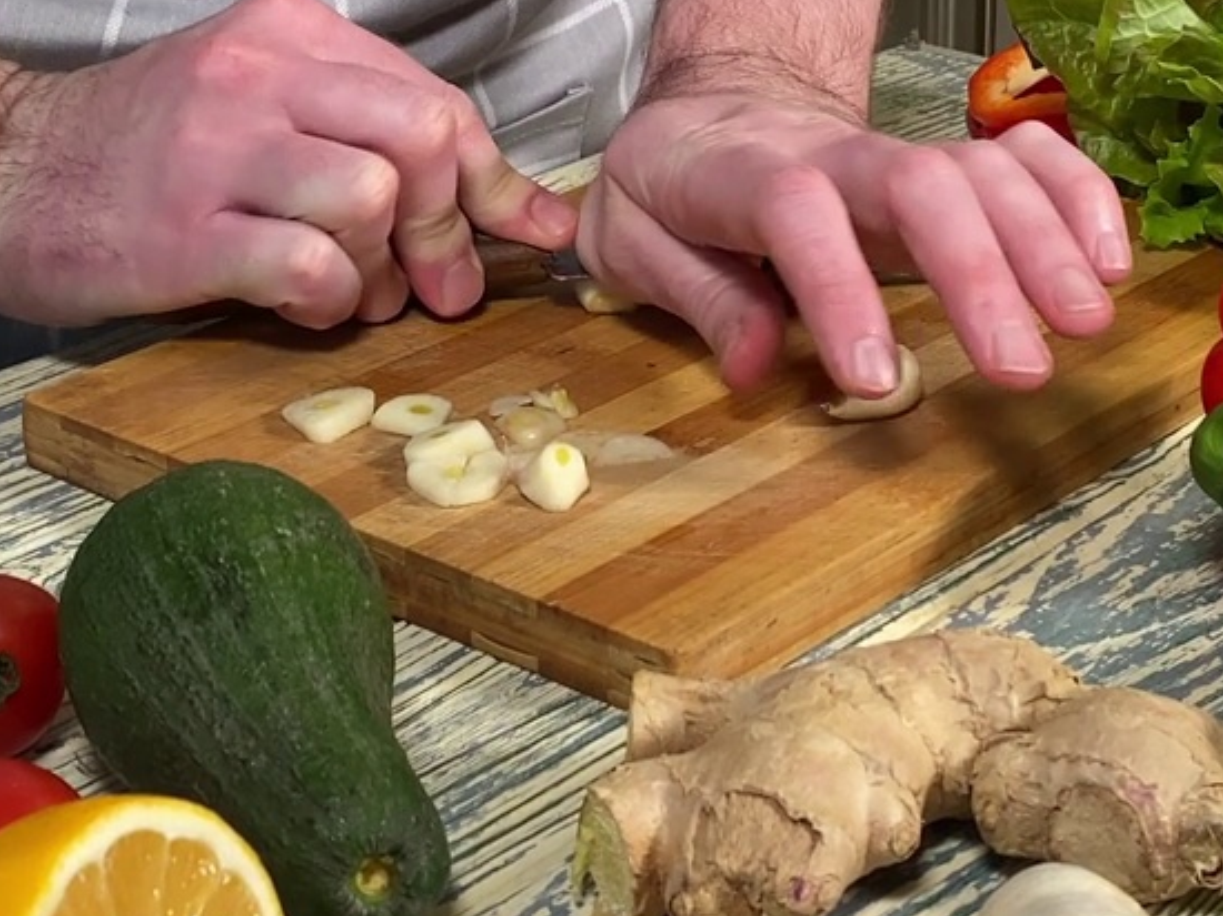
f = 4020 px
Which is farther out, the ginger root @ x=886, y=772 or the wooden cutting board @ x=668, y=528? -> wooden cutting board
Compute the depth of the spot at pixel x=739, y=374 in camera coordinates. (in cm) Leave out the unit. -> 100.6
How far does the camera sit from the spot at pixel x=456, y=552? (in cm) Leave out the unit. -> 91.7
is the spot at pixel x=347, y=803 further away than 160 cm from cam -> Nope.
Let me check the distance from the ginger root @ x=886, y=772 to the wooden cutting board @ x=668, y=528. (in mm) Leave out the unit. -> 150
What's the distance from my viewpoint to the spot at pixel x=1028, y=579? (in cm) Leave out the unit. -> 92.9
